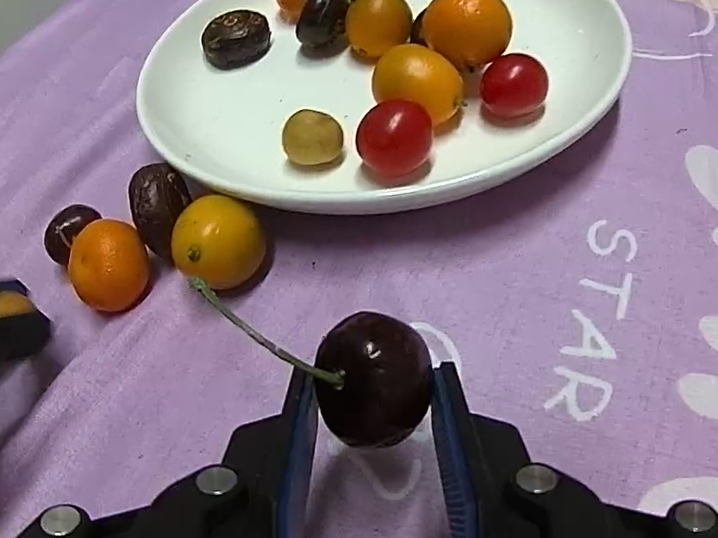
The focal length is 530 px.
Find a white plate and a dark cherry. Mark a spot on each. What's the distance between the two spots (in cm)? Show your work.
White plate: at (593, 29), depth ≈ 24.6 cm
Dark cherry: at (375, 391), depth ≈ 10.9 cm
Offset in the image plane ≈ 18.4 cm
Depth offset = 24.6 − 10.9 = 13.7 cm
Straight-line distance = √(offset in the image plane² + depth offset²) = √(18.4² + 13.7²) = 22.9 cm
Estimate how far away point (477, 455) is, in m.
0.08
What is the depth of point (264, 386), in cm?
17.6
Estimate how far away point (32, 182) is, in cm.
25.0
